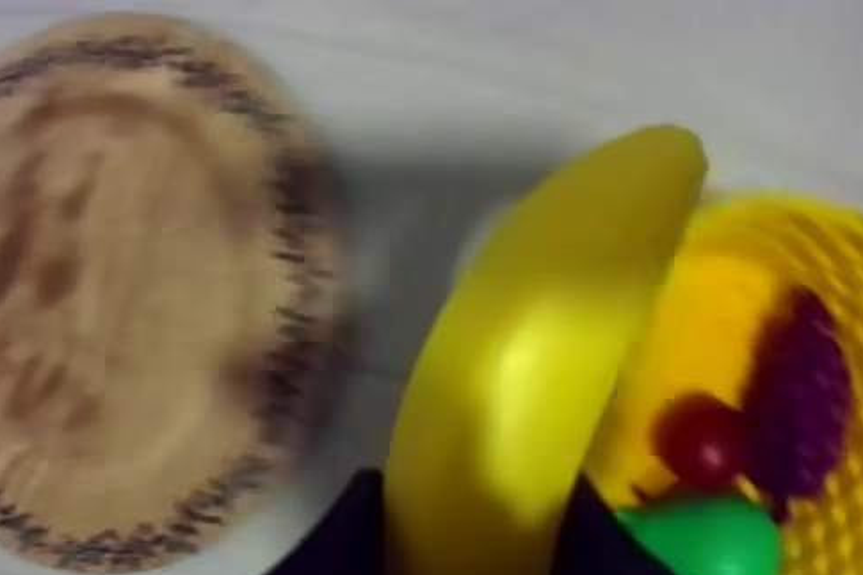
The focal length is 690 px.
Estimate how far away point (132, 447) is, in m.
0.321
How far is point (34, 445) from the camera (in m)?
0.315
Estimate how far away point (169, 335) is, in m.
0.323
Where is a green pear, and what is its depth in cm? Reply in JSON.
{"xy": [709, 545], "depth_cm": 30.6}
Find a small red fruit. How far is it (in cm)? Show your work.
Pixel: (700, 437)
Edges: (698, 394), (698, 492)
Apparent size = 492 - 394 = 98 px
Physical size ≈ 4.9 cm
Depth = focal length * physical size / apparent size = 690 * 4.9 / 98 = 34.5 cm
